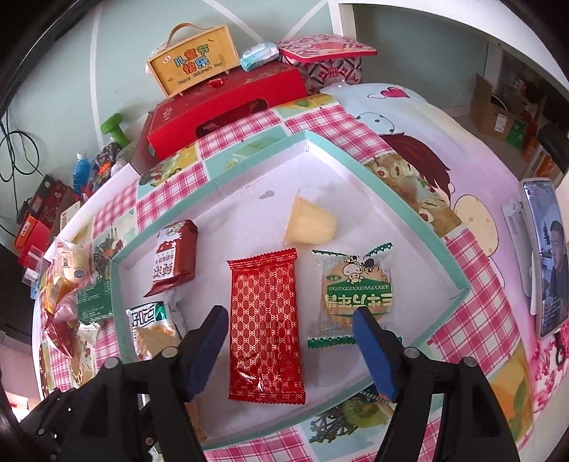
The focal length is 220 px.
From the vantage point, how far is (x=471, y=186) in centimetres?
17.5

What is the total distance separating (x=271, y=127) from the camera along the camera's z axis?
0.888 ft

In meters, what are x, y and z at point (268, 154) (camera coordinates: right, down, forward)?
(-0.023, -0.109, 0.231)

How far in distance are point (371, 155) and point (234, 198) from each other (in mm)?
165

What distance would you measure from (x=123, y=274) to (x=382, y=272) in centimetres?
29.2

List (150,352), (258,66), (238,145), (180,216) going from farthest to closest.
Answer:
(258,66), (238,145), (180,216), (150,352)

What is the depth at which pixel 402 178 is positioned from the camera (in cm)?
19.8

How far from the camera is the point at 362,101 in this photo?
27.6 centimetres

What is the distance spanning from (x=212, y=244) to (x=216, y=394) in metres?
0.146

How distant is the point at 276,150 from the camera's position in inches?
9.11

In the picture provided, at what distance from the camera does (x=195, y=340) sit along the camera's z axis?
3.16 inches

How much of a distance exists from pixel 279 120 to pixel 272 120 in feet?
0.037

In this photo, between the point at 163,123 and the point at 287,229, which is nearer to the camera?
the point at 287,229

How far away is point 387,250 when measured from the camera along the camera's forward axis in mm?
156

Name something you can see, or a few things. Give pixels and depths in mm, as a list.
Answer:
- jelly cup [309, 224]: 170 mm
- patterned packet [265, 320]: 160 mm
- tray [420, 227]: 151 mm
- cookie pack [350, 284]: 147 mm

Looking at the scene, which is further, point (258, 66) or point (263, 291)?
point (258, 66)

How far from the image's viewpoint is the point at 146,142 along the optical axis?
379mm

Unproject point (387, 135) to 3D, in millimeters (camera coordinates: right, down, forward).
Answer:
(125, -146, 230)
